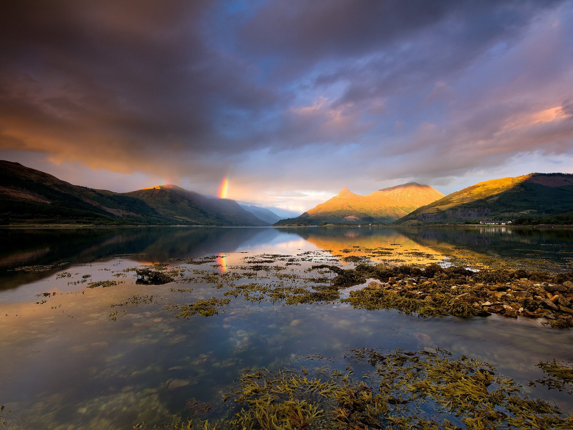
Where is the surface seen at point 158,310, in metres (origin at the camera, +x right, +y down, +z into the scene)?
(-8.99, 6.92, 17.72)

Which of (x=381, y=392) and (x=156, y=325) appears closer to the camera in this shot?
(x=381, y=392)

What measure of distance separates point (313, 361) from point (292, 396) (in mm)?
2404

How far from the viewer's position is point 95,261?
41.6 meters

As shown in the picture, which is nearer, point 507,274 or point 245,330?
point 245,330

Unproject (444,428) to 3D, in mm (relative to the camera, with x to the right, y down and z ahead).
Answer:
(4758, 6407, 6891)

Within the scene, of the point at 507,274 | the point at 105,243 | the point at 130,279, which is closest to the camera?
the point at 507,274

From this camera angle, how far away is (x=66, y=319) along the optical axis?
16.3 metres

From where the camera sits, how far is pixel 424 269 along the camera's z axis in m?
26.9

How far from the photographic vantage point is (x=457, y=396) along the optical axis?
320 inches

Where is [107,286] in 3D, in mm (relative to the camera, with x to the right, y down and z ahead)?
(-17457, 7191, 24837)

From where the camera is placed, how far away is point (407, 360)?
10.6m

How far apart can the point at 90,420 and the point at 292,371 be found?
22.4 feet

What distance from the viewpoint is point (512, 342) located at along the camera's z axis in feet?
38.7

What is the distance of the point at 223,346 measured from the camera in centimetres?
1238

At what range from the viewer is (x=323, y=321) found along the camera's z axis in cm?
1533

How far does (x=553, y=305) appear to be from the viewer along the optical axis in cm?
1538

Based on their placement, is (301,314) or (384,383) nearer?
(384,383)

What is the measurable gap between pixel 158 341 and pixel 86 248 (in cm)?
6151

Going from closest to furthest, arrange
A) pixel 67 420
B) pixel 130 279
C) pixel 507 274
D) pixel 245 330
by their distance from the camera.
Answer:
pixel 67 420 < pixel 245 330 < pixel 507 274 < pixel 130 279

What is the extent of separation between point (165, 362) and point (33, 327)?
10.4 m

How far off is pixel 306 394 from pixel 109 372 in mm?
8288

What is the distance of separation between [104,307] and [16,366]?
309 inches
